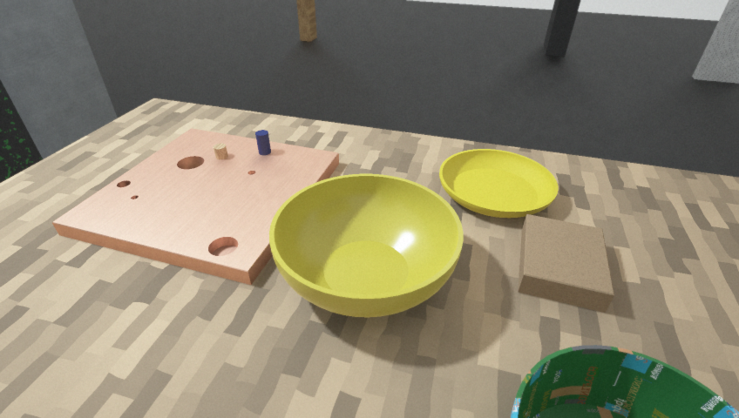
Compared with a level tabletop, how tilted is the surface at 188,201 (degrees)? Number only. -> 0
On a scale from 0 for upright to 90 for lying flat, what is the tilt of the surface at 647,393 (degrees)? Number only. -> 9
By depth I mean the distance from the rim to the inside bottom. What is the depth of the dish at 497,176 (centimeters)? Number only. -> 1.5
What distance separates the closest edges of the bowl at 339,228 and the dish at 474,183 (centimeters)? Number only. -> 4.6
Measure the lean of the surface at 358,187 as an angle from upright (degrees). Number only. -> 10
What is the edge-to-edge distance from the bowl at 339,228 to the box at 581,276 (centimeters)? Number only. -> 4.8
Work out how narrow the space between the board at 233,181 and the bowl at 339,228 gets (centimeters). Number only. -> 1.7
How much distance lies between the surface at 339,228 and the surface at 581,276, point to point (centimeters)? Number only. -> 18.1
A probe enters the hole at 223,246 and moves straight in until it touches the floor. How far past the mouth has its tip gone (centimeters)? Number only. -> 0.9
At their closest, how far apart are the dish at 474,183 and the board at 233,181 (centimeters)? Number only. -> 10.6
